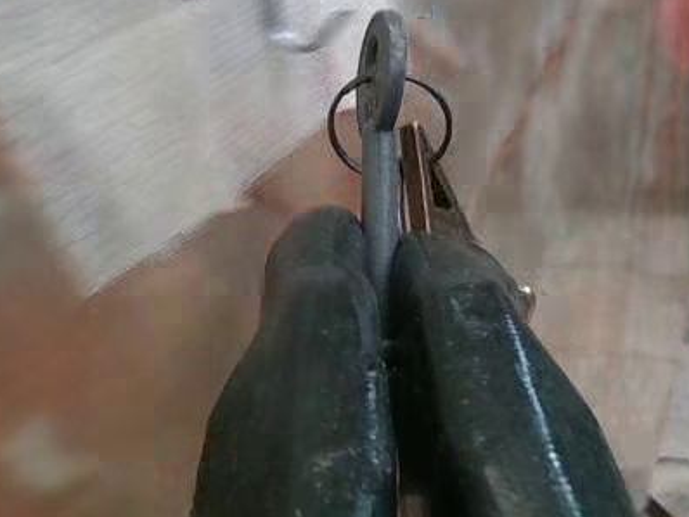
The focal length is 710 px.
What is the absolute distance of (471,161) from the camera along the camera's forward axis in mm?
202

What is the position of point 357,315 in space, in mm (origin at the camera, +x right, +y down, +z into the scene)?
(1, 5, 68)

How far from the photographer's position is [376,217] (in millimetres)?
97

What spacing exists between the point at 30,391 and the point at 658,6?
0.456m

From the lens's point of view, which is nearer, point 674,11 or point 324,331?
point 324,331

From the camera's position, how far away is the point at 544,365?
2.54 inches

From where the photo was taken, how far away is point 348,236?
93 millimetres

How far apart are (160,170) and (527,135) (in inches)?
6.62

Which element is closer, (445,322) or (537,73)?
(445,322)

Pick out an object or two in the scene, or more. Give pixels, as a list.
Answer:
- small clear-and-silver adhesive hook (277, 7)

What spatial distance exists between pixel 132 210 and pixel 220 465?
4.9 centimetres

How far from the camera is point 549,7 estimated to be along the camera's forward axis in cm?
24.4

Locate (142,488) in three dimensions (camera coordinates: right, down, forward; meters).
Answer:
(-0.032, 0.036, 0.112)

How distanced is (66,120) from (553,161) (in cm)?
21.9

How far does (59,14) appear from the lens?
86mm

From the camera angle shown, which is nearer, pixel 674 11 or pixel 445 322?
pixel 445 322

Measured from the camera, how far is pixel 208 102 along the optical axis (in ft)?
0.358

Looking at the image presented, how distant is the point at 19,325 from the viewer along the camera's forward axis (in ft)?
0.293
